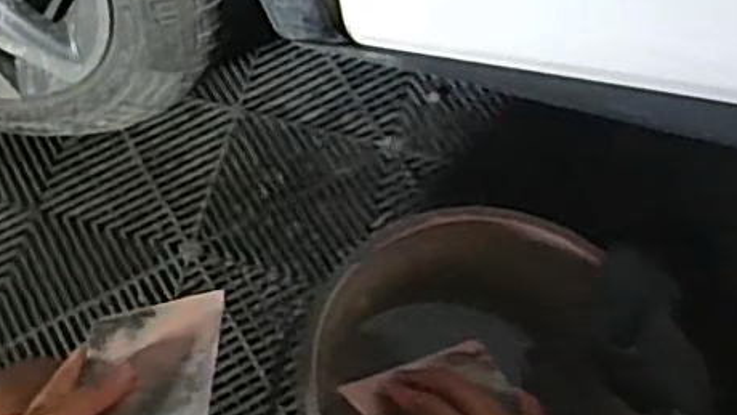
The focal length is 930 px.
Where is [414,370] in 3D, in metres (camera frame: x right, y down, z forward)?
(0.033, 0.128, 0.744)

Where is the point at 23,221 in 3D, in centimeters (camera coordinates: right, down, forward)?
(-42.3, 1.8, 109.5)

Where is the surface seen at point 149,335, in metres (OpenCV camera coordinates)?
(-0.157, 0.092, 0.653)

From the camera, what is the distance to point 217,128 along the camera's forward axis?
1.163m

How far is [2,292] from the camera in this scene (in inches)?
41.55

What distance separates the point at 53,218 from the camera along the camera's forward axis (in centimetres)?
109.9

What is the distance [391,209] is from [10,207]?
468mm

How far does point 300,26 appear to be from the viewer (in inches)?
28.38

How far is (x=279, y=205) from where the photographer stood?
113.4cm

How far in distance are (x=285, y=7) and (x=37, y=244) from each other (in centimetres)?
54.7

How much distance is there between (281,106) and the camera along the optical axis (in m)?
1.191

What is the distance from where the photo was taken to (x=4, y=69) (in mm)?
958

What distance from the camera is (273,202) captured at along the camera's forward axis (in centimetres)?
113.2

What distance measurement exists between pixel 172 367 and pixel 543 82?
377mm

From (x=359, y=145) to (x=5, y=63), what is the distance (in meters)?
0.444

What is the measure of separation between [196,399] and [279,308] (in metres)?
0.455

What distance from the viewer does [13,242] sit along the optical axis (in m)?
1.081

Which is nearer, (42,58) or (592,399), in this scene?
(592,399)

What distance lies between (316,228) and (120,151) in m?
0.264
